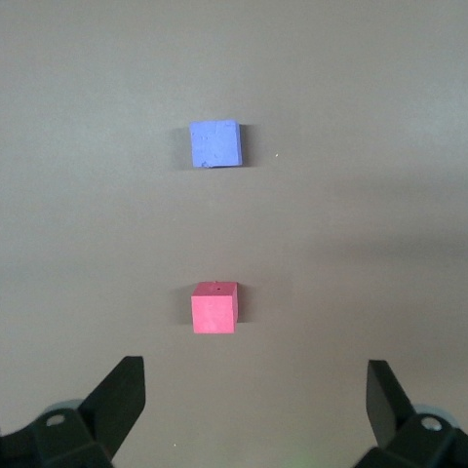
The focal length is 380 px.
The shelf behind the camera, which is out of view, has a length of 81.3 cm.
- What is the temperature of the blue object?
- The photograph cannot show that.
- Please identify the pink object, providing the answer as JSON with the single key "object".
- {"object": "cube"}
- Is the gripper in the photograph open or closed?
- It is open.
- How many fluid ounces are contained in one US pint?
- One US pint contains 16 US fluid ounces.
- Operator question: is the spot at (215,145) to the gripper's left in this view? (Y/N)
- Y
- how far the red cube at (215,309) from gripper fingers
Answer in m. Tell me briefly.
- About 0.397m straight-line.
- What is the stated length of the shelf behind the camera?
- 81.3 cm
